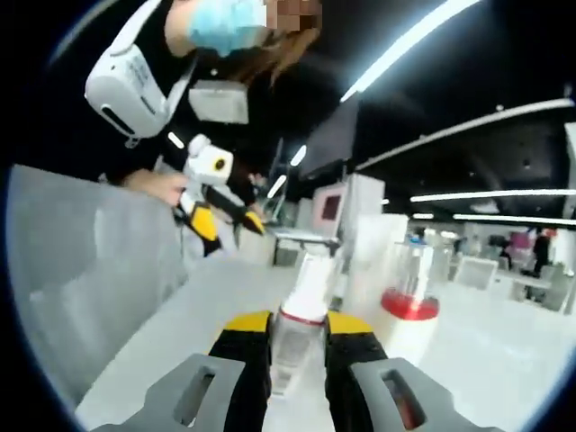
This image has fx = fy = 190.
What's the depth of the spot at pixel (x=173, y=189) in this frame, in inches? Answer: I'd say 11.8 inches.
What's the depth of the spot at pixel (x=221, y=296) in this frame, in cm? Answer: It's about 33.0 centimetres away.
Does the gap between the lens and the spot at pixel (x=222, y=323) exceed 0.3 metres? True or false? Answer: false
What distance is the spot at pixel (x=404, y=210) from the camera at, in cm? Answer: Close to 457.5 centimetres.
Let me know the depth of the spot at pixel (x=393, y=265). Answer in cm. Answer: Approximately 13.3 centimetres.
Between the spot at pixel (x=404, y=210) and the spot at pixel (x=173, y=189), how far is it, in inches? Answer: I get 207.1 inches.
